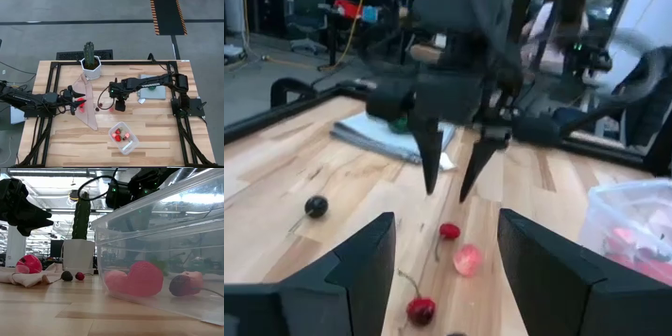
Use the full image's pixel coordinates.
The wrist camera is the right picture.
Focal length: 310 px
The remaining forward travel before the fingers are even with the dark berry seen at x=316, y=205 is 19.8 centimetres.
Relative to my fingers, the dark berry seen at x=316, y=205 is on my left.
